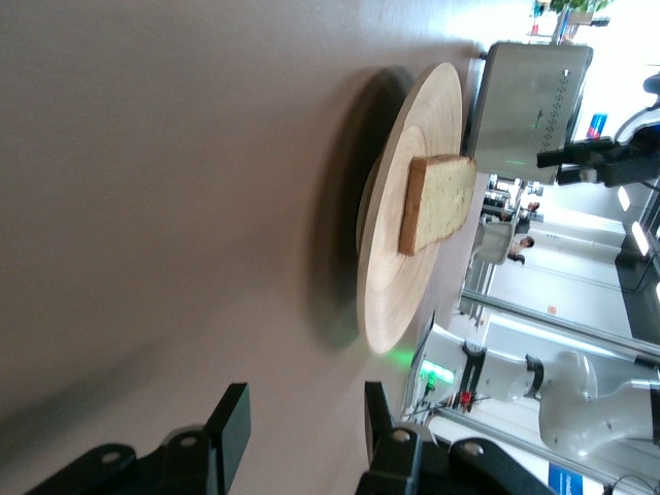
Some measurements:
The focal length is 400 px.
Q1. Camera-to-point 17,80 range (meters)? Reply in plain English.
A1. The range from the camera to point 17,80 is 0.116 meters.

Q2. What's the camera depth reading for point 124,323 (meters)? Reply in plain English.
A2. Measured from the camera, point 124,323 is 0.173 meters away.

Q3. I want to know how far point 390,271 is from the camera. (in meters) Reply in plain English.
A3. The camera sees point 390,271 at a depth of 0.463 meters.

Q4. So how far away from us is point 153,269 in this picture (meters)? Reply in plain English.
A4. The camera is separated from point 153,269 by 0.180 meters.

Q5. how far away is point 290,314 from the camera in this shot
(in meters) Reply in plain English.
A5. Relative to the camera, point 290,314 sits at a depth of 0.311 meters.

